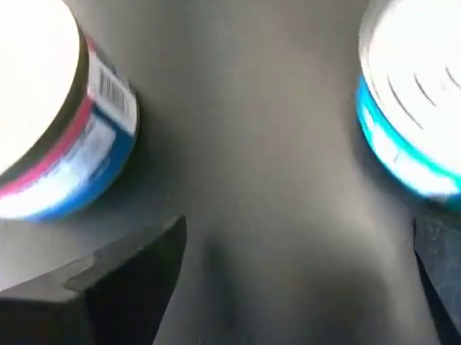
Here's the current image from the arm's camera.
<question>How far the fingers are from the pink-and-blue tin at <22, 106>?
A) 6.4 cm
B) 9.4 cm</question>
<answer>B)</answer>
